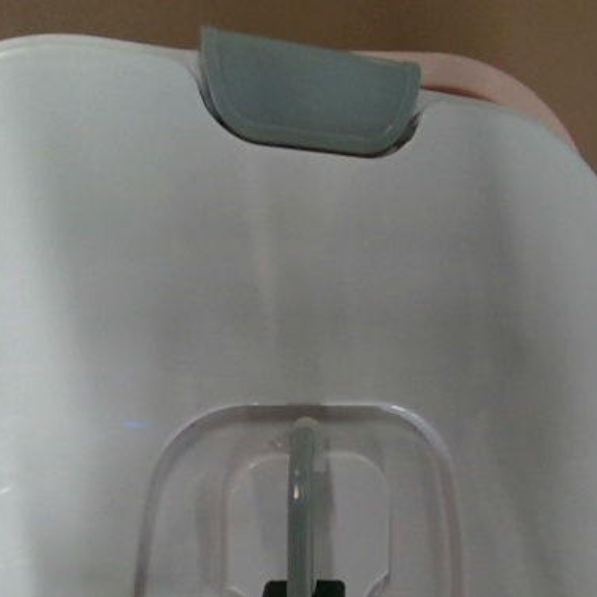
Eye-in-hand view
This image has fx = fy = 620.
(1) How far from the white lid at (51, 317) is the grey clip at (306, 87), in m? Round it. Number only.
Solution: 0.11
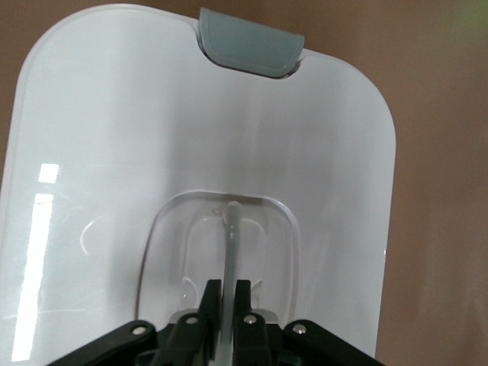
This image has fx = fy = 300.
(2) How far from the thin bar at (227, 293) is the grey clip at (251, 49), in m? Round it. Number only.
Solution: 0.15
